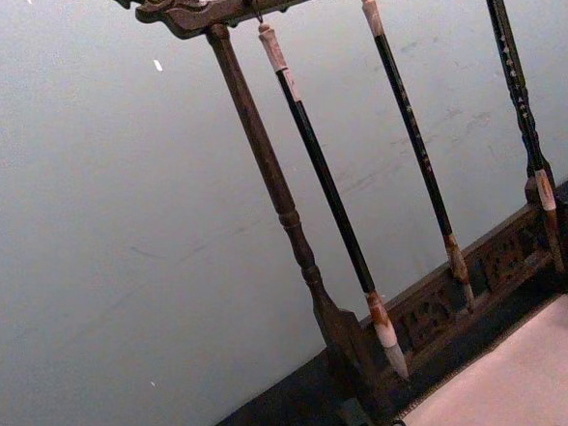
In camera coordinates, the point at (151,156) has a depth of 35.1 cm.
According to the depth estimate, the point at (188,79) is 35.5 cm from the camera.
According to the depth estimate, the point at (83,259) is 33.9 cm from the camera.
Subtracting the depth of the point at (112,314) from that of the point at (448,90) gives 11.9 cm.
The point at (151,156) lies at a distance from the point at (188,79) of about 8.1 cm.
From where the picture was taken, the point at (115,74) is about 33.1 cm away.
